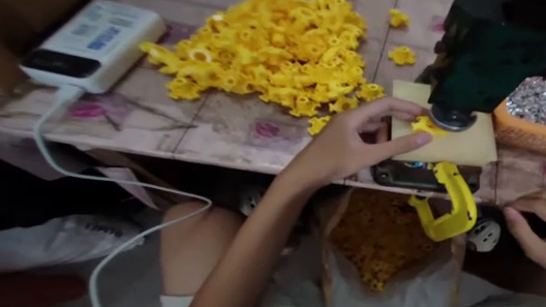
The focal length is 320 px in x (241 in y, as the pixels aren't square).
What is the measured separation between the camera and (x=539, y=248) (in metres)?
0.23

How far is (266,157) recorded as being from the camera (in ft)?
1.20

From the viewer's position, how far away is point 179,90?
0.41 meters

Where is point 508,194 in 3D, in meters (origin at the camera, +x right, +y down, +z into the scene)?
(0.253, 0.055, 0.297)

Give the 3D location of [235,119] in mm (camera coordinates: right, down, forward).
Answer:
(-35, -47, 400)

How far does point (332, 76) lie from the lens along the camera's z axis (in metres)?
0.38

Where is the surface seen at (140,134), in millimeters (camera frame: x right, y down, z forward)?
(-124, -21, 402)

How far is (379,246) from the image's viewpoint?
2.387 ft

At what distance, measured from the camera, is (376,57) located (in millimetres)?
445

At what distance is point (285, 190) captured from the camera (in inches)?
11.75

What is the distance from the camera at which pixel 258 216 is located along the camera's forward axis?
30.4 cm

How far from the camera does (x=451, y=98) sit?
0.758 ft
